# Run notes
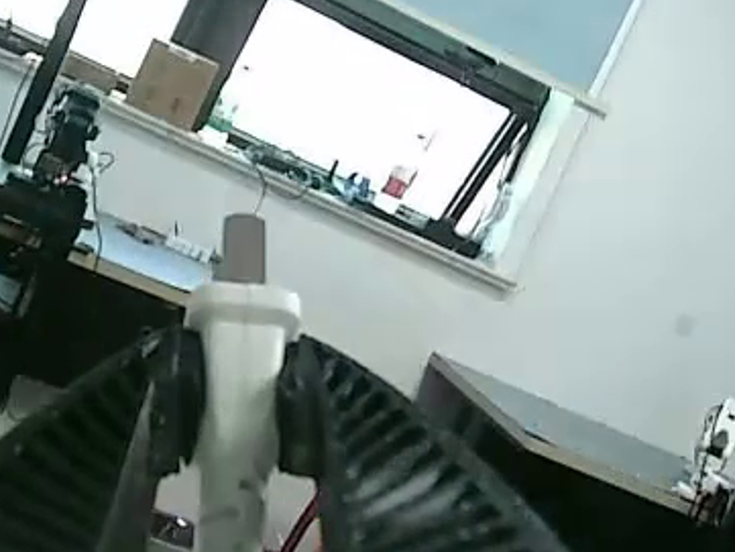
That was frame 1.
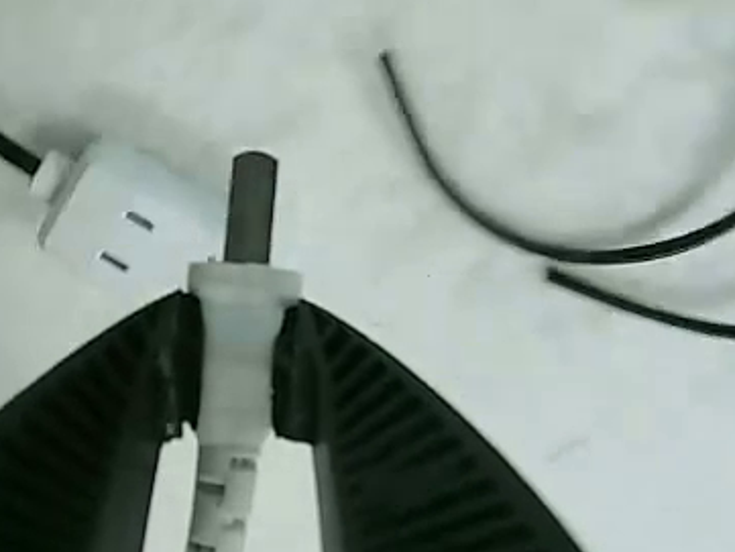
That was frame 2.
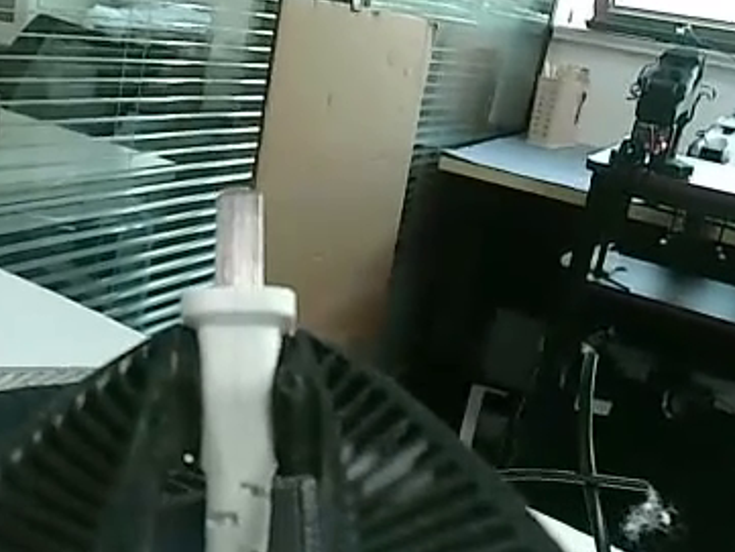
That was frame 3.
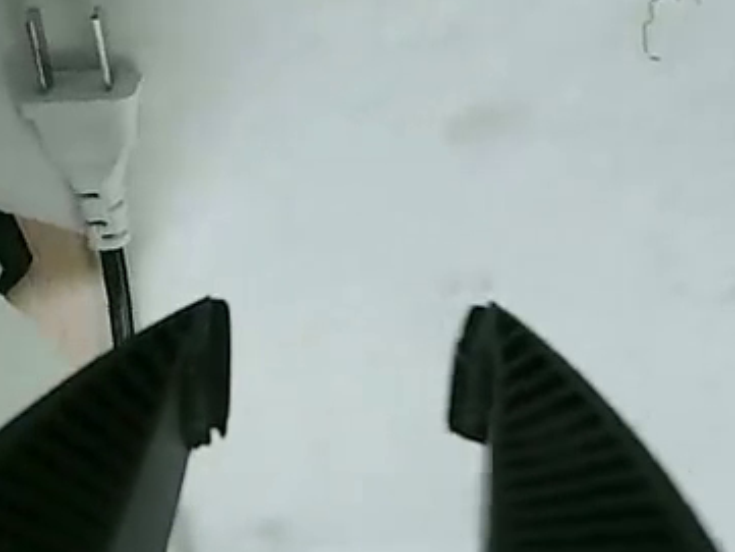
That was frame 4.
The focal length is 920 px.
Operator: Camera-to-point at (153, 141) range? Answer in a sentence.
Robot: The distance between the lens and the point at (153, 141) is 0.19 m.
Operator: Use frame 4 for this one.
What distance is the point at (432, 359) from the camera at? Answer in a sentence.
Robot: From the lens, the point at (432, 359) is about 0.23 m away.
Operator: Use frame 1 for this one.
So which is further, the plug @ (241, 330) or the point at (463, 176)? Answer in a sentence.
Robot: Comparing how far the plug @ (241, 330) and the point at (463, 176) are from the camera, the farther is the point at (463, 176).
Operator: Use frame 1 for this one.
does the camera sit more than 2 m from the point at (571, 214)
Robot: yes
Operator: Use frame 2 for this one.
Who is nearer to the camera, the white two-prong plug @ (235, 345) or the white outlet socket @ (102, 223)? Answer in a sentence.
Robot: Of the white two-prong plug @ (235, 345) and the white outlet socket @ (102, 223), nearest the camera position is the white two-prong plug.
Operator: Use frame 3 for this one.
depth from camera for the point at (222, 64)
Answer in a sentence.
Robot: Looking through the camera, the point at (222, 64) is about 1.16 m away.
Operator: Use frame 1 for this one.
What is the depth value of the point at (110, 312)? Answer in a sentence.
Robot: The point at (110, 312) sits 1.78 m from the camera.
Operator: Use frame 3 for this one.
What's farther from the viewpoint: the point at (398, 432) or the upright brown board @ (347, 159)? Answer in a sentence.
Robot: Checking the point at (398, 432) against the upright brown board @ (347, 159), the farther from the camera turns out to be the upright brown board @ (347, 159).
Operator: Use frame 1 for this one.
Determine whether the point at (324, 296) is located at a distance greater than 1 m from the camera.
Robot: yes
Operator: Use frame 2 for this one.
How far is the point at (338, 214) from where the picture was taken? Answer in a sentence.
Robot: The camera sees the point at (338, 214) at a depth of 0.25 m.
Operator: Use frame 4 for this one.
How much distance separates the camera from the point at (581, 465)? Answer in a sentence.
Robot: The estimated depth of the point at (581, 465) from the camera is 0.10 m.
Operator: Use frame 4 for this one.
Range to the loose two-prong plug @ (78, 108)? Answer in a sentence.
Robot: The depth of the loose two-prong plug @ (78, 108) is 0.18 m.
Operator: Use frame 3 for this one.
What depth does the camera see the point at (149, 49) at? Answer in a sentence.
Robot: The point at (149, 49) sits 1.05 m from the camera.
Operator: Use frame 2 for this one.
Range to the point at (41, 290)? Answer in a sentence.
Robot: The range from the camera to the point at (41, 290) is 0.24 m.
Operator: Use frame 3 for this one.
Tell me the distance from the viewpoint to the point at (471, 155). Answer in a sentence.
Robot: Looking through the camera, the point at (471, 155) is about 1.75 m away.
